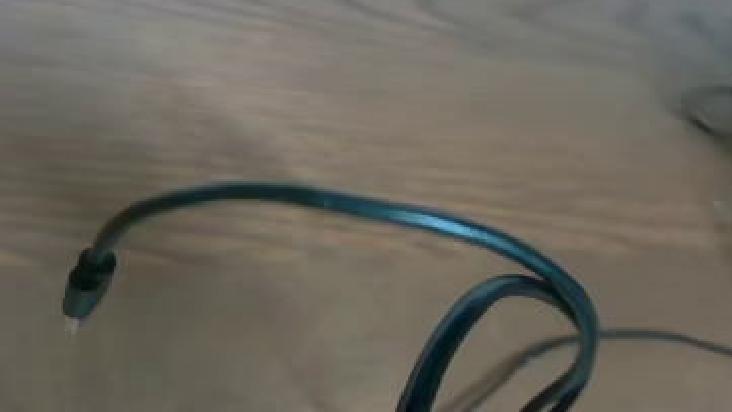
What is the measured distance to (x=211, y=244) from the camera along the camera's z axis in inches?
16.86

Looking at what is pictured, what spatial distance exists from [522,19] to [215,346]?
0.423 metres

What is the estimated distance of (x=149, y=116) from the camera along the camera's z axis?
1.495 ft

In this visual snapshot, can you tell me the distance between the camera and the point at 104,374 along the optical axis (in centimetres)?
37.2

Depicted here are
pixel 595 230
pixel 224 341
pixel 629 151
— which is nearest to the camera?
pixel 224 341

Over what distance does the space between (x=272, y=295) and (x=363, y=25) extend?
0.254 meters

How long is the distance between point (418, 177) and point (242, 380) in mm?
204

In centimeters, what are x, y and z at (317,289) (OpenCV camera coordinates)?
(-3.2, 5.5, 43.7)

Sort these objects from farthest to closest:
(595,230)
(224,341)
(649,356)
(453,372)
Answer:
(595,230)
(649,356)
(453,372)
(224,341)

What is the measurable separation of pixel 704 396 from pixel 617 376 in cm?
8.4

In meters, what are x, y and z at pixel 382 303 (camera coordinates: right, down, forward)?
(0.011, 0.067, 0.447)

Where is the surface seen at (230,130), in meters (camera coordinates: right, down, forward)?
(-0.095, -0.052, 0.471)

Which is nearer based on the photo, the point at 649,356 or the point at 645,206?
the point at 649,356

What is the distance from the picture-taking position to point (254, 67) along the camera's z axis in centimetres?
50.3

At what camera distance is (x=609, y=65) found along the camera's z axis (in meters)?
0.644

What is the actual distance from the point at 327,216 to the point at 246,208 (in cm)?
5.6

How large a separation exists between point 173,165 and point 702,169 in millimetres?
485

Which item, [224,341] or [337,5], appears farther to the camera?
[337,5]

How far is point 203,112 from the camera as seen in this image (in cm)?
47.1

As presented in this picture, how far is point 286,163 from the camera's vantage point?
1.555ft

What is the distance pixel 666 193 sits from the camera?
0.588 meters

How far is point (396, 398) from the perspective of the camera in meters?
0.419
